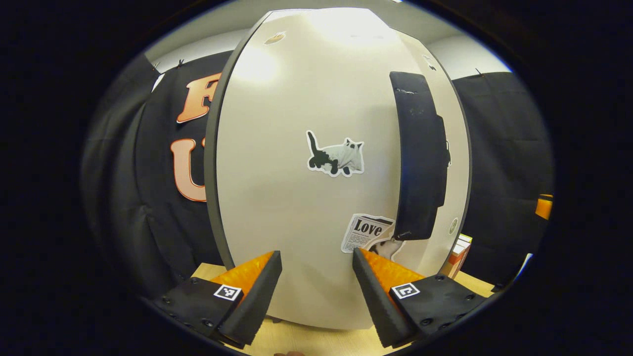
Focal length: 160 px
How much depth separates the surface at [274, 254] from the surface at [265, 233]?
Roughly 2.6 cm
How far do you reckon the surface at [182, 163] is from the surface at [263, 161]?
Roughly 65.5 cm
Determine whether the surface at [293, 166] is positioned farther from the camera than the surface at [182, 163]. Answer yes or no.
No
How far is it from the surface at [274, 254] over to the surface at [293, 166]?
Roughly 10.2 cm
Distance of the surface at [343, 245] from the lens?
Roughly 15.6 cm
